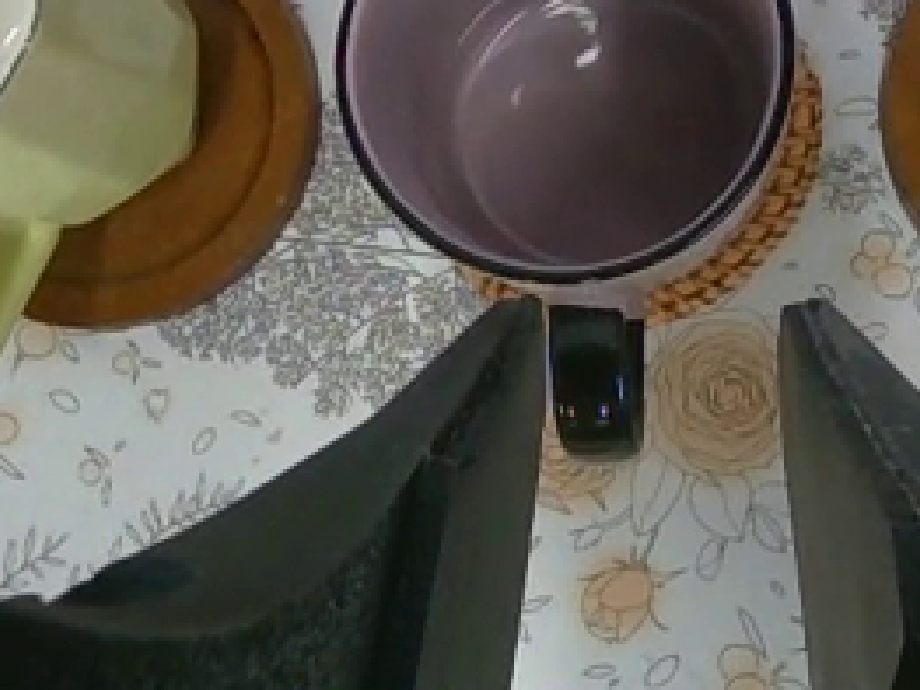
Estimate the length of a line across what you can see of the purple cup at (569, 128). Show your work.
Actual size ~ 8.7 cm
Opposite edges: (344, 20), (748, 214)
Size in the image = sqrt((748 - 344)**2 + (214 - 20)**2) = 448 px
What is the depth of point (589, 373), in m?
0.263
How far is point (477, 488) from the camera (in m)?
0.100
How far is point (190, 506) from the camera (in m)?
0.345
